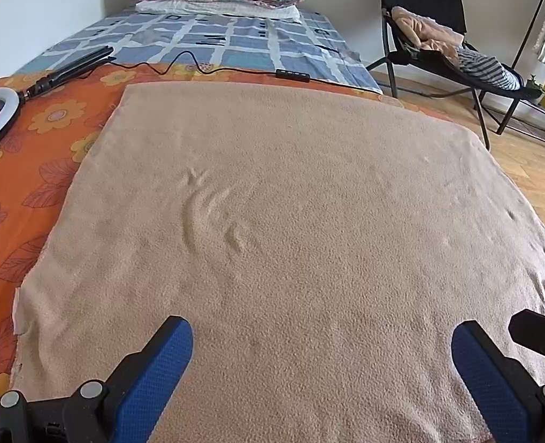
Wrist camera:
[INFO] closer: the spot at pixel [171, 218] or the spot at pixel [138, 411]: The spot at pixel [138, 411].
[INFO] d(the spot at pixel [175, 281], the spot at pixel [198, 368]): 7.4 cm.
[INFO] camera range gap the spot at pixel [175, 281] over the spot at pixel [198, 368]: 4.4 cm.
[INFO] depth at the spot at pixel [94, 317]: 21.7 cm.
